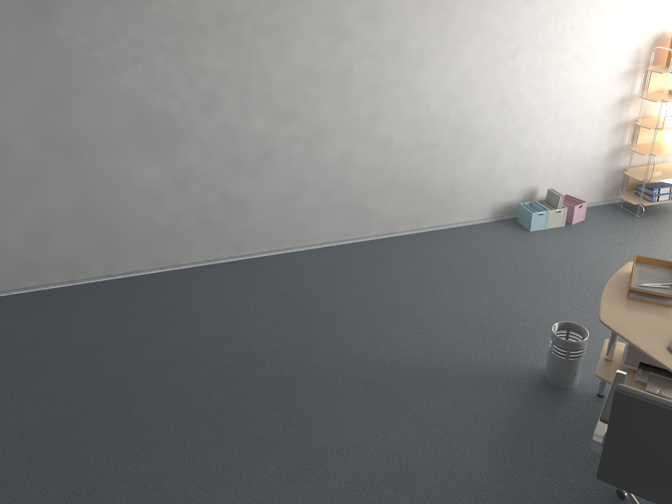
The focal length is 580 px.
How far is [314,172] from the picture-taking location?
509cm

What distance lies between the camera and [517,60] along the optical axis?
5.08 meters

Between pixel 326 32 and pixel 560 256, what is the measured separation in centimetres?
274

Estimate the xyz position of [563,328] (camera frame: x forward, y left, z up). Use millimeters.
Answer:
(3626, -1417, -476)

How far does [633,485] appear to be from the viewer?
7.60 ft

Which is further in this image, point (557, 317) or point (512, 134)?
point (512, 134)

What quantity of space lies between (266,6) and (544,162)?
2.99 meters

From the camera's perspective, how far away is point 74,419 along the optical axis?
11.6 feet

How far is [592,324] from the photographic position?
418 centimetres

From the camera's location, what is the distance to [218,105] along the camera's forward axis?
463cm

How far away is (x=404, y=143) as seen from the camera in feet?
17.0

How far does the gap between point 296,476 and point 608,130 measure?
450 centimetres

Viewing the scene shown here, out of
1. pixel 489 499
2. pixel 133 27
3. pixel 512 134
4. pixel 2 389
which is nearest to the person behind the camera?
pixel 489 499

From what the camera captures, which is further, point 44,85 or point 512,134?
point 512,134

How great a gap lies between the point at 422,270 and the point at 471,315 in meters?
0.74

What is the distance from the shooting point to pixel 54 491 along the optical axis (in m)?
3.07

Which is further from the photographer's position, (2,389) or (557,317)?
(557,317)

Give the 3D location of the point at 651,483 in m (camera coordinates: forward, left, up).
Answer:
(2.27, -1.23, -0.90)

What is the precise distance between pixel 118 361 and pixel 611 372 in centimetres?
315

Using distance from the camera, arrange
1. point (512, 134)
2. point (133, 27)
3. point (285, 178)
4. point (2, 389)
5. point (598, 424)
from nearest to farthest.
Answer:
point (598, 424)
point (2, 389)
point (133, 27)
point (285, 178)
point (512, 134)

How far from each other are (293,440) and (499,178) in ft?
11.2

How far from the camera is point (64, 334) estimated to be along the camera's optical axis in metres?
4.33

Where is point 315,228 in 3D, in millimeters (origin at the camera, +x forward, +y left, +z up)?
(5337, 184, 214)
